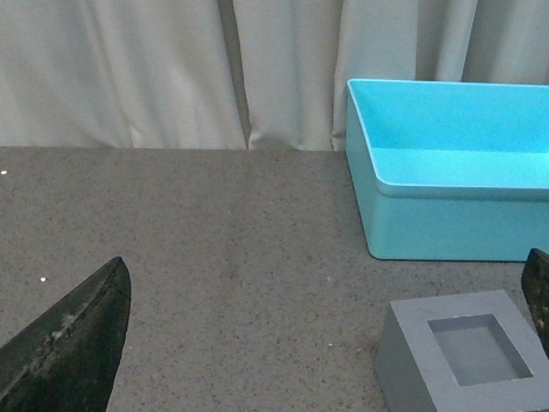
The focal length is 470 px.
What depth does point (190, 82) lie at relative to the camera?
603 mm

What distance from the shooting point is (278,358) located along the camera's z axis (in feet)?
1.281

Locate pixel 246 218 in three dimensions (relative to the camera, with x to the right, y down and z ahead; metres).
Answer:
(-0.031, 0.014, 0.536)

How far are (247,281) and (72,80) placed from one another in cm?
35.7

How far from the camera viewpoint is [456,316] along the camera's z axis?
32.9 centimetres

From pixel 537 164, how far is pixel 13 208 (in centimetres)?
67.4

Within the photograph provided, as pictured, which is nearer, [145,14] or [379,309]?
[379,309]

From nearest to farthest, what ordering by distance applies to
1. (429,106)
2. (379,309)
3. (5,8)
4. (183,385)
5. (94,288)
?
(94,288)
(183,385)
(379,309)
(5,8)
(429,106)

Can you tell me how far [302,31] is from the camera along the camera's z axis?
56.8cm

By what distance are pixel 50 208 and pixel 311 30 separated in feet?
1.238

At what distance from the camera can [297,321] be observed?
42.1cm

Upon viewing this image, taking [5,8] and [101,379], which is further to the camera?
[5,8]

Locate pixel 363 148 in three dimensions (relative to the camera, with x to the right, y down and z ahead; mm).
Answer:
(93, -60, 489)

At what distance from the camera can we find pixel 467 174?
0.616 metres

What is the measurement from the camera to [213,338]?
0.405 m

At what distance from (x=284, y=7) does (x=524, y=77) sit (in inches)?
13.55

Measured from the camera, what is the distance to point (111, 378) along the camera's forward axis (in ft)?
0.296

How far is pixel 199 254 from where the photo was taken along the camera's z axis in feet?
1.593

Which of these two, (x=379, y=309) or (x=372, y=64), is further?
(x=372, y=64)

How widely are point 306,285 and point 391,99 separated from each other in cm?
29.5

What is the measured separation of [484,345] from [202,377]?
21.1cm

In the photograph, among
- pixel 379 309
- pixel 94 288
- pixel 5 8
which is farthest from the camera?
pixel 5 8

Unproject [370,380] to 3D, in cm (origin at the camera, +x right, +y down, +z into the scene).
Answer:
(7.6, 13.8, 37.6)
